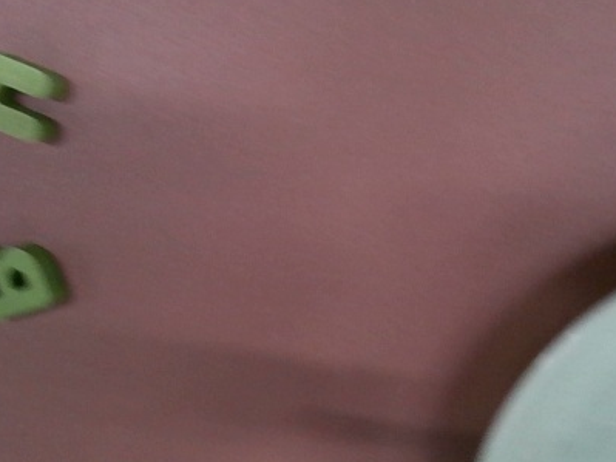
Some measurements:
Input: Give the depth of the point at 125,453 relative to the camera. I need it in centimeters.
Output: around 22.5 centimeters
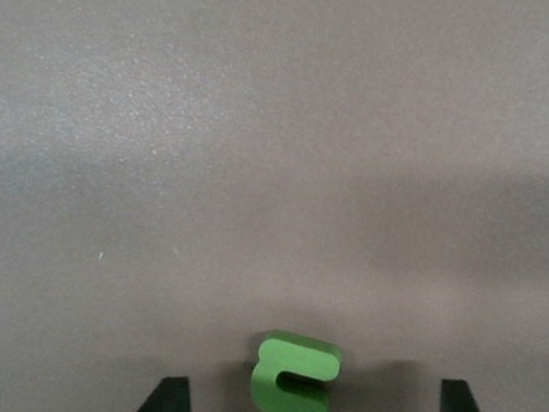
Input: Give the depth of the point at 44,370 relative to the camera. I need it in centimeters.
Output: around 18.1 centimeters
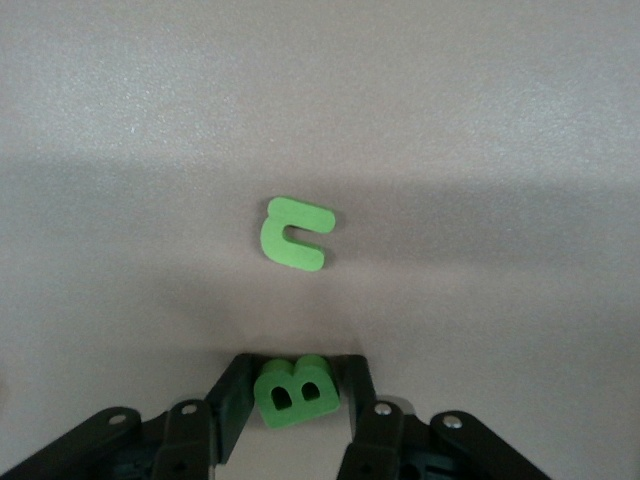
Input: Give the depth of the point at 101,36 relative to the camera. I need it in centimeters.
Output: around 13.2 centimeters
